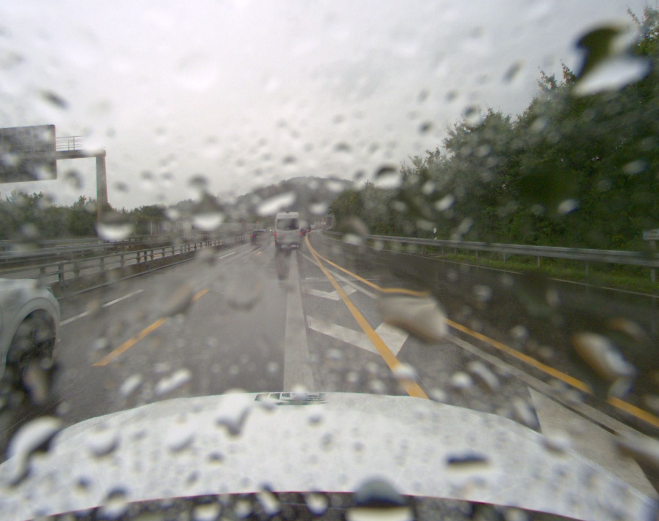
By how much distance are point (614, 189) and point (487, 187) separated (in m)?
8.83

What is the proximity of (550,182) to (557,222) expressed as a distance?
189cm

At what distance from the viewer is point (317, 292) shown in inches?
407

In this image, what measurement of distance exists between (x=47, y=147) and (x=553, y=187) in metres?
33.5

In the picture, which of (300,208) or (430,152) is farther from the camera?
(430,152)

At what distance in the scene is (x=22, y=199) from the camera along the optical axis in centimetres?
5718

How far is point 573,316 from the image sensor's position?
1819cm

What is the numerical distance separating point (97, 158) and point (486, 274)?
27339 millimetres

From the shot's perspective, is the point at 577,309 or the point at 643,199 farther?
the point at 577,309

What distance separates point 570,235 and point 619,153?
415cm

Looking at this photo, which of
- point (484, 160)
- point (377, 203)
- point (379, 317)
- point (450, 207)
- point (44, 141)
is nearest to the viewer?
point (379, 317)

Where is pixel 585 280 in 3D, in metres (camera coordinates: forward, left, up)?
(12.50, -6.77, -0.47)

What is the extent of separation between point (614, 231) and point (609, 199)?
1157 mm

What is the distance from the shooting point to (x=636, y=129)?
1687 cm

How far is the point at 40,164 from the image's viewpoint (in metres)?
31.0

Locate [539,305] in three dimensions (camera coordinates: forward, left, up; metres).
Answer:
(20.04, -8.97, -1.86)

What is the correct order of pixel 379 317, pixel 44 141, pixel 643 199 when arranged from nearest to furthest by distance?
pixel 379 317, pixel 643 199, pixel 44 141

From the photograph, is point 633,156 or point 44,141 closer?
point 633,156

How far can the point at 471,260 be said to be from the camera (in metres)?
18.6

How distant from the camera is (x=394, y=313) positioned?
7.81 m

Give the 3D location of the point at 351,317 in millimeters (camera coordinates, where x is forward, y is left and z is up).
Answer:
(7501, -327, -929)

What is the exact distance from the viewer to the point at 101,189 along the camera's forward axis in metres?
30.2

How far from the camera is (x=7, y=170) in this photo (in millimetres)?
30646
